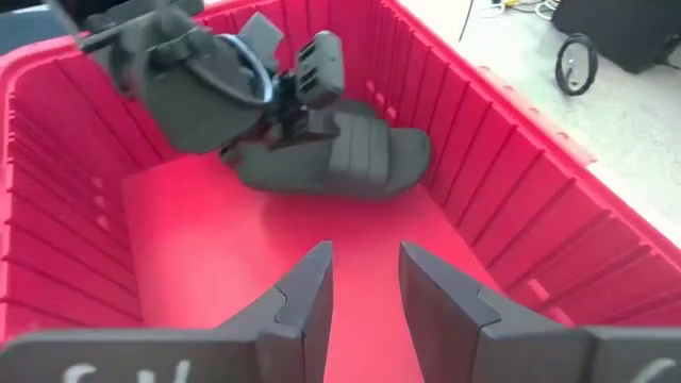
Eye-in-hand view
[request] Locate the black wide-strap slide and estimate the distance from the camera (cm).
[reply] (341, 160), 38.0 cm
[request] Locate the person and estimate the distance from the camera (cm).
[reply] Person not visible
